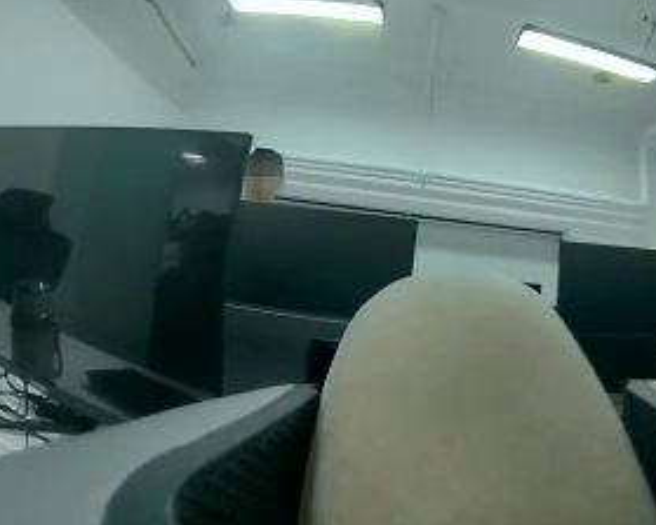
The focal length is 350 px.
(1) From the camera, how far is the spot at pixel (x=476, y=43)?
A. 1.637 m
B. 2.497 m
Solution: B.
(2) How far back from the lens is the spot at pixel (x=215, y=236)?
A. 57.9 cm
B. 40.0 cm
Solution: B.
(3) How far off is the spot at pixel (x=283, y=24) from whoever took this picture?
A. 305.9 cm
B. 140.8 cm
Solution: A.
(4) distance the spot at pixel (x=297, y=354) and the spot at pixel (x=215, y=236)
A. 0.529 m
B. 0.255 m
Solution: B.
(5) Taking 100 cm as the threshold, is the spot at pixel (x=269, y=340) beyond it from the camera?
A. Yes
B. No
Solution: B.
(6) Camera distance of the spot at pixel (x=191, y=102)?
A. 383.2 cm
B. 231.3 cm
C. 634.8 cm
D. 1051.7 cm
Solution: A.
